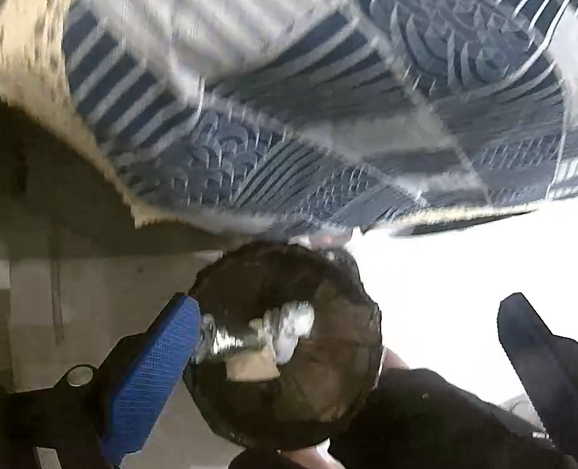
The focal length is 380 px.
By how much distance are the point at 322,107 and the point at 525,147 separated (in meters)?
0.150

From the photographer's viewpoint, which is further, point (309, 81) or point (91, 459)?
point (309, 81)

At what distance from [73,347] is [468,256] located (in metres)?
1.132

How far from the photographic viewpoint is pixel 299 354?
519 millimetres

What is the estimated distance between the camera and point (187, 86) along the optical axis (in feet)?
0.421

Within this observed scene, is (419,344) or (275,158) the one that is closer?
(275,158)

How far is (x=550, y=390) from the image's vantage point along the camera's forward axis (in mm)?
70

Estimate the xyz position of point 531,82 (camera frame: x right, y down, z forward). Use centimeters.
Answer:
(11.2, -7.0, 14.4)

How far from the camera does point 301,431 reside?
0.433 meters

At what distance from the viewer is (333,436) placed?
424 mm

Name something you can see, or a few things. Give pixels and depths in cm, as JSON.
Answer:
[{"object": "round bin", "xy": [300, 406], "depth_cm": 47.3}]

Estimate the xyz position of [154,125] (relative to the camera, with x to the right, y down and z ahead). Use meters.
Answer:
(-0.054, -0.041, 0.141)

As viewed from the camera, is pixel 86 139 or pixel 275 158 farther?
pixel 275 158

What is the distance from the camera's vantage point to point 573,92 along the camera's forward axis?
0.150 meters

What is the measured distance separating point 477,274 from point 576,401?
1.137 m

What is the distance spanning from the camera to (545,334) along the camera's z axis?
7.9cm

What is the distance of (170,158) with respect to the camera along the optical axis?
0.165m

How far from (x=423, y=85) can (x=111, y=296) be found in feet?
2.943
